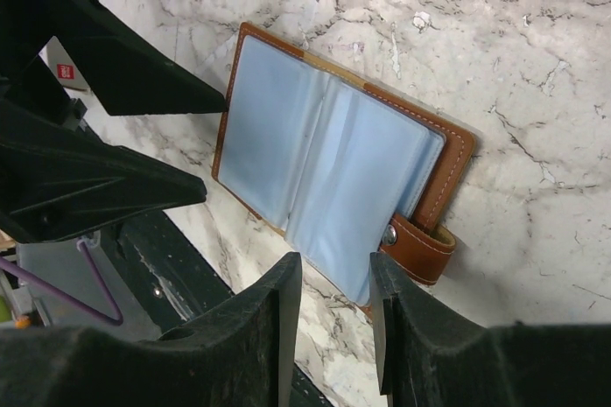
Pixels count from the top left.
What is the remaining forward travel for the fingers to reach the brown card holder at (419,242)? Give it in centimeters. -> 1.0
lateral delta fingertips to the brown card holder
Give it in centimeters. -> right by 3.4
